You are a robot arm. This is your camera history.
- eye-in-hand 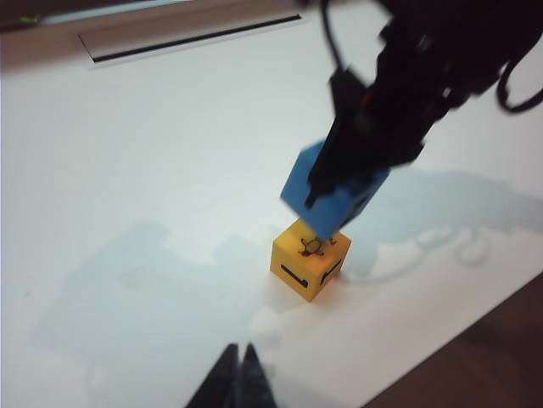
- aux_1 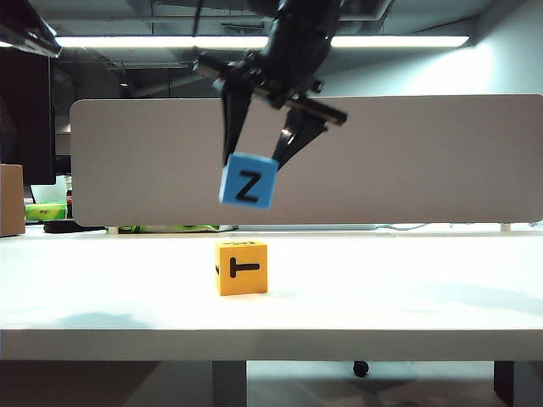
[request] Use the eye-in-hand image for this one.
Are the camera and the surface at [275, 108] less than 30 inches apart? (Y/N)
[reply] Y
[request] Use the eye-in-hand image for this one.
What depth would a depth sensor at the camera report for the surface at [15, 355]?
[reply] Roughly 12.0 inches
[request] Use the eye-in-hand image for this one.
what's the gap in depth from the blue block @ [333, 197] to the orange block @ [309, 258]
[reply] Roughly 2.5 inches
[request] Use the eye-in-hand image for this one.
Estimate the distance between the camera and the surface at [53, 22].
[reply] Roughly 24.7 inches
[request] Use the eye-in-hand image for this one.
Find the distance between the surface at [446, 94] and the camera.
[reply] Roughly 8.3 inches
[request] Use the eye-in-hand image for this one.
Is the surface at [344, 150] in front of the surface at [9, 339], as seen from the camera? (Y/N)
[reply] Y
